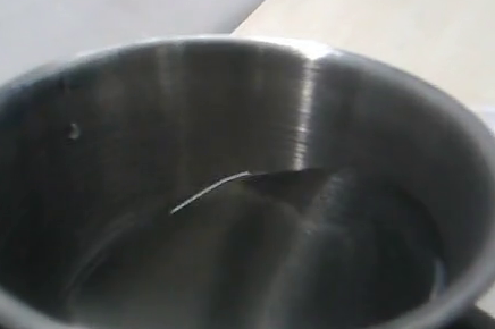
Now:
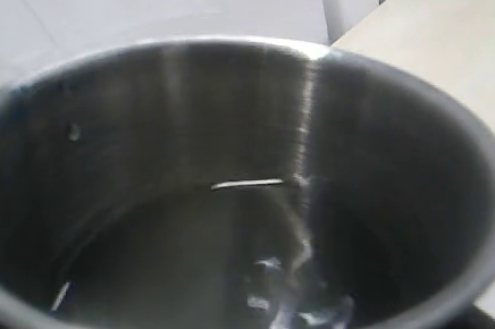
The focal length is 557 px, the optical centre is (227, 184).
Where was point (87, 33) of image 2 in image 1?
out of view
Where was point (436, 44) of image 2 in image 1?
out of view
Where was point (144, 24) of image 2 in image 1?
out of view
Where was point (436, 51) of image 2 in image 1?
out of view
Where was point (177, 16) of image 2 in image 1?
out of view
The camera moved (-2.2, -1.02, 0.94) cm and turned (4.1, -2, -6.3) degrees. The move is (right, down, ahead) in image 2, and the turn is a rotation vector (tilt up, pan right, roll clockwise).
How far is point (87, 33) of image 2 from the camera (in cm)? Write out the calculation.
Same point in image 1: out of view, so can't triangulate
Depth by eye: about 51.7 cm
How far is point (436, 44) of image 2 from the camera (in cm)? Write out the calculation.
Same point in image 1: out of view, so can't triangulate
Depth by eye: about 71.0 cm
